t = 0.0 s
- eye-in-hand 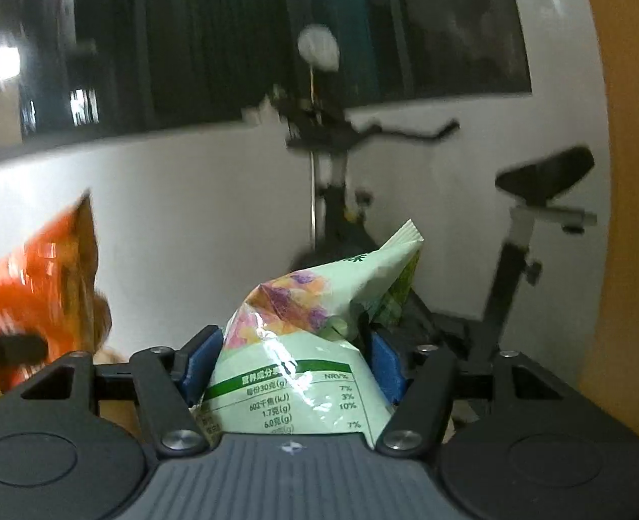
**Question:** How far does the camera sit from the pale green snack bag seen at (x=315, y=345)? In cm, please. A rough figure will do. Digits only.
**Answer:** 11

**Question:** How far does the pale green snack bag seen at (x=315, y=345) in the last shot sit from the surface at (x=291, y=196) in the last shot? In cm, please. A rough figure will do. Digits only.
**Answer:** 142

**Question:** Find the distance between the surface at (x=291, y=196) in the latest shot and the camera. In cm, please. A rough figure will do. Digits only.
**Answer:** 150

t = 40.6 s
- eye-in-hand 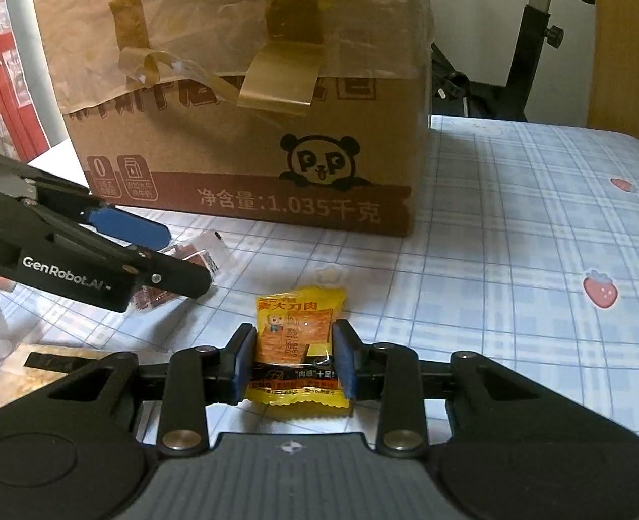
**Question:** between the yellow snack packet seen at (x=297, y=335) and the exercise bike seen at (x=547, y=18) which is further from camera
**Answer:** exercise bike

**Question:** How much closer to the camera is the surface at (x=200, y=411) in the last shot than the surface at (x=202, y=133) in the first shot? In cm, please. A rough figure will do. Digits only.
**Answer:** 116

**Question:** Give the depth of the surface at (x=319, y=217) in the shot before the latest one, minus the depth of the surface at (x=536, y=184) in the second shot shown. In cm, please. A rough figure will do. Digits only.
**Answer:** 131

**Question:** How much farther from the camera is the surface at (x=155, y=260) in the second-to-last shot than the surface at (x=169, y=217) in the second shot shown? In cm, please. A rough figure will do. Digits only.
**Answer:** 89

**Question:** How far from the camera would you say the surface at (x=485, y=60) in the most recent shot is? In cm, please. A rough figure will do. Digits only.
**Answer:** 106

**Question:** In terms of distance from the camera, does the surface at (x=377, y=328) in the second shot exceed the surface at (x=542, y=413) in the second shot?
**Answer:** yep

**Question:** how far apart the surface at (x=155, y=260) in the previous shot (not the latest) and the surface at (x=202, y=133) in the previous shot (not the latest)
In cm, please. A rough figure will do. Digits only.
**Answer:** 48

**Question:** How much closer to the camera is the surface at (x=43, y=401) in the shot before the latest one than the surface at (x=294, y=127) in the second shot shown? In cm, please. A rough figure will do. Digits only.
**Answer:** 15

